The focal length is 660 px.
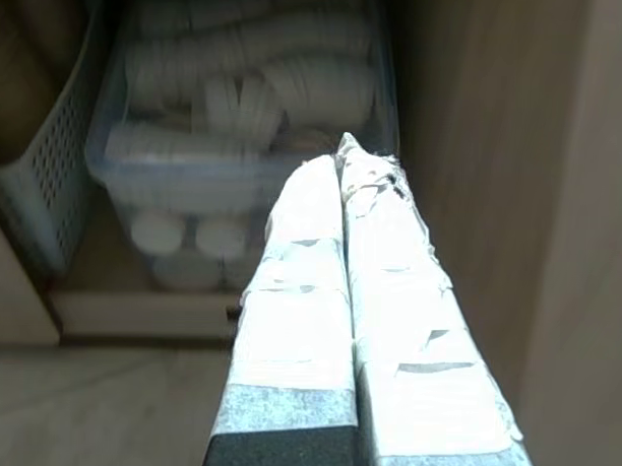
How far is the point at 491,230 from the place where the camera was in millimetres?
425

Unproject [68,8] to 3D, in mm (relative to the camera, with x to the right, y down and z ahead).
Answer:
(-286, -264, 749)

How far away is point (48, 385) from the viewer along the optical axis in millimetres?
781

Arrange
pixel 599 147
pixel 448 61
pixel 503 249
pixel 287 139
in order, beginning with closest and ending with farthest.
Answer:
pixel 599 147, pixel 503 249, pixel 448 61, pixel 287 139

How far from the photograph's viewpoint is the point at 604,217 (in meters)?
0.283

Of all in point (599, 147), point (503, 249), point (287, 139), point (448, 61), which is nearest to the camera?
point (599, 147)

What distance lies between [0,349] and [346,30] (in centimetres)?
57.4

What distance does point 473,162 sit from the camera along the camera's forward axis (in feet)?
1.491

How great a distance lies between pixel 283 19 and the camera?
74.6cm

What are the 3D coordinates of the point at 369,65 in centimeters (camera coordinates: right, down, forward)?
(6.3, -18.4, 71.5)

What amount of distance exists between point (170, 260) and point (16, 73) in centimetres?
25.1

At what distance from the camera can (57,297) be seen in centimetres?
72.7

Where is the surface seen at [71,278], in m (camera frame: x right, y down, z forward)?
(-0.278, 0.053, 0.751)

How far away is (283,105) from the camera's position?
684 mm

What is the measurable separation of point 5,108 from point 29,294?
0.633 ft

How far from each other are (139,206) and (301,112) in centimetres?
19.6

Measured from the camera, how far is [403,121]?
675mm

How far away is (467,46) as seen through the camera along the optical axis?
0.450 meters

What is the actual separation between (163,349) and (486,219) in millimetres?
507

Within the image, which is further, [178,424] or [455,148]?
[178,424]

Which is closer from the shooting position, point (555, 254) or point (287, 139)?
point (555, 254)

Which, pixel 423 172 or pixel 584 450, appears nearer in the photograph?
pixel 584 450

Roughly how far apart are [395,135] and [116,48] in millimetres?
322
